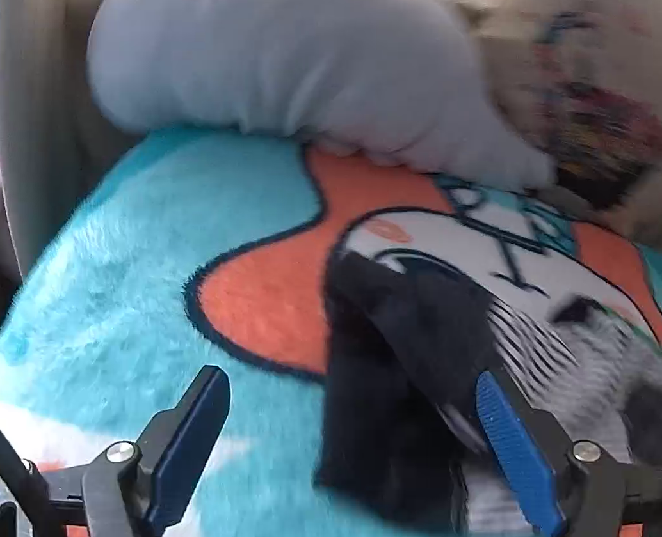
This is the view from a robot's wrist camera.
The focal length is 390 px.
The grey plush pillow at <286, 46> is how far from the camera? Answer: 25.7cm
What is the depth value of the surface at <227, 175>? Answer: 30.5cm
Give me the range from the camera to the pants at <395, 398>. Answer: 18.8cm
In three-dimensional space, how far apart are the grey plush pillow at <286, 46> and the pants at <395, 398>? Answer: 24.7cm
